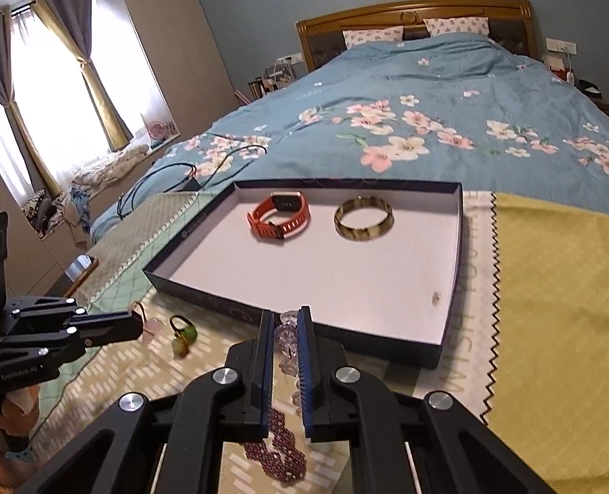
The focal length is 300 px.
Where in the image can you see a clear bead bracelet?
(287, 337)

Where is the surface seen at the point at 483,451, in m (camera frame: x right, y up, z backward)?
(0.043, -0.048, -0.049)

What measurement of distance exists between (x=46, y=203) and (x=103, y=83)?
3.813 ft

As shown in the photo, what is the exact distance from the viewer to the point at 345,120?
0.691m

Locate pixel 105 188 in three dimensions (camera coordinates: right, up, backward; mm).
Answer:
(-1446, 432, -1831)

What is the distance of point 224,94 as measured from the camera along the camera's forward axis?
264.5 centimetres

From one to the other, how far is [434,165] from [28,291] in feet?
7.427

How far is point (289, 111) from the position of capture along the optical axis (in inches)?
41.92

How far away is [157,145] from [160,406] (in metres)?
2.651

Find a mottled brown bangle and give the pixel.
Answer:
(363, 218)

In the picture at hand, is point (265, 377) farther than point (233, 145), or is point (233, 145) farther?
point (233, 145)

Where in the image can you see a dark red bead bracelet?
[281, 450]

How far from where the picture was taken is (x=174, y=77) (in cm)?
214.3

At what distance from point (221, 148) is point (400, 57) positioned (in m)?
1.225

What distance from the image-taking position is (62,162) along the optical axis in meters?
1.781

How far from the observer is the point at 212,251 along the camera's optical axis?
1.125 feet

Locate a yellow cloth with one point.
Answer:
(576,298)

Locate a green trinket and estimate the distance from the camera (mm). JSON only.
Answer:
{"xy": [179, 341], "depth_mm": 235}

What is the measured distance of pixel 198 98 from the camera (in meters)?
2.397

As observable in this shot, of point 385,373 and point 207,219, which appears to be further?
point 207,219

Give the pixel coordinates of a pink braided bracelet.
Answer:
(151, 330)

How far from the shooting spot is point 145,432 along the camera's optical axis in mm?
57

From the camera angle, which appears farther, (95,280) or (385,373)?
(95,280)
